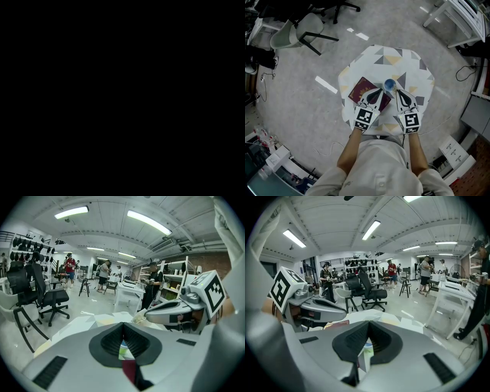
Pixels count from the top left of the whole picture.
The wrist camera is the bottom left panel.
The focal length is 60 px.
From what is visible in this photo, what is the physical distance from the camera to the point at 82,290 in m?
2.281

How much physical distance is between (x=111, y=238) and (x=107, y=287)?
2.624 metres

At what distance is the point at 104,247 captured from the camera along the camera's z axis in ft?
12.173

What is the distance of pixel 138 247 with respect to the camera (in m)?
2.782

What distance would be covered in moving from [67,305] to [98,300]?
3.459ft

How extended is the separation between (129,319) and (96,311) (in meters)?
1.366

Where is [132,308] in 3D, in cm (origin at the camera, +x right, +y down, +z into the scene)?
(36.5, 53.2, 211.8)

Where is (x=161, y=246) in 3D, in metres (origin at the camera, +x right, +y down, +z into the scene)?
(1.569, -1.928, 1.795)

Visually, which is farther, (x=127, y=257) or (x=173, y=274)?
(x=127, y=257)

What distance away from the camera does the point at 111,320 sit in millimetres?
329

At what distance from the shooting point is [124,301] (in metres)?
2.598

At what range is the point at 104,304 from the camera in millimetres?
1955

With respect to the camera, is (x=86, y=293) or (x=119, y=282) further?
(x=86, y=293)

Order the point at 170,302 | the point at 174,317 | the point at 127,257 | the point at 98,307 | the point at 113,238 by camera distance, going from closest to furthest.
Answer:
the point at 174,317 → the point at 170,302 → the point at 98,307 → the point at 113,238 → the point at 127,257

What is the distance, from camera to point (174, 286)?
1.894m

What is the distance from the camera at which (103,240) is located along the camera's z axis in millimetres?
2654

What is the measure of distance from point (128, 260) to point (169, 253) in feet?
10.374

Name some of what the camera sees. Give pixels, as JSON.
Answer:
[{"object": "cup", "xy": [123, 349]}, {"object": "booklet", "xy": [128, 369]}]
